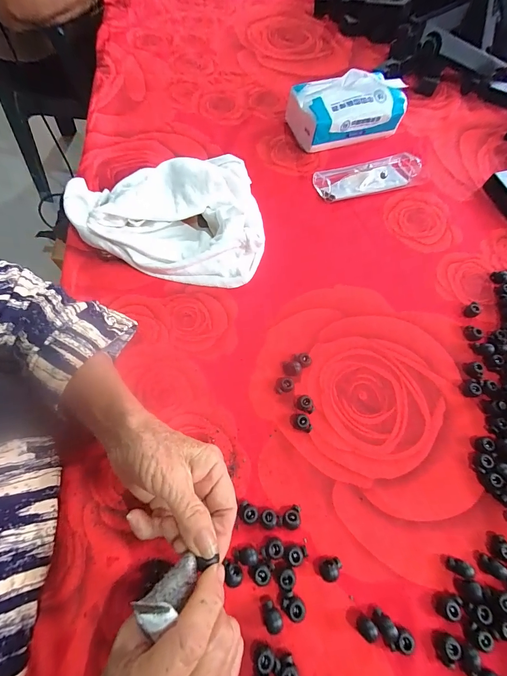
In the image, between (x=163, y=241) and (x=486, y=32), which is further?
(x=486, y=32)

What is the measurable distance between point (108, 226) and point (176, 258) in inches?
3.41

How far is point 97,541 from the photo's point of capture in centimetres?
25.0

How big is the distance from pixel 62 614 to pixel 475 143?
777 mm

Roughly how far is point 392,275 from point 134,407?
1.084ft

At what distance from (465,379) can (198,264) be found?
323 mm

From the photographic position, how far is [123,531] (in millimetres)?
256

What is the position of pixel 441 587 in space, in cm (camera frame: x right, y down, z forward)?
(15.7, 20.8, 25.7)

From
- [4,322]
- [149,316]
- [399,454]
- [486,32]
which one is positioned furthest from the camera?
[486,32]

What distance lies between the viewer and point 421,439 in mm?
308

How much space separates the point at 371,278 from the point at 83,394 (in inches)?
13.25

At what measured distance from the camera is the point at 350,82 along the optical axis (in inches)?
16.66

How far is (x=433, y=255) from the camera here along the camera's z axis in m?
0.403

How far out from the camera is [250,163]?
0.459 m

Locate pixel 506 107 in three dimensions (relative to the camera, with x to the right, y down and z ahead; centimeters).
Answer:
(43.7, -39.8, 53.2)

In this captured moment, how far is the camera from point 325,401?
32.0 centimetres

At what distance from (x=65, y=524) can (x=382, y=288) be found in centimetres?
39.9

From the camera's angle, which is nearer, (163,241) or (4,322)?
(4,322)

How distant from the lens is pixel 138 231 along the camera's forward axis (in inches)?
14.30

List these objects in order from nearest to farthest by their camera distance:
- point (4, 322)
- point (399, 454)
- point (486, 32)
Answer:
1. point (4, 322)
2. point (399, 454)
3. point (486, 32)

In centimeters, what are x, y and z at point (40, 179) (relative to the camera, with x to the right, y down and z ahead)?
(-66.9, -49.6, 96.7)

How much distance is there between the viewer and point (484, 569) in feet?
0.862

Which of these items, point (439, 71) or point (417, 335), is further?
point (439, 71)
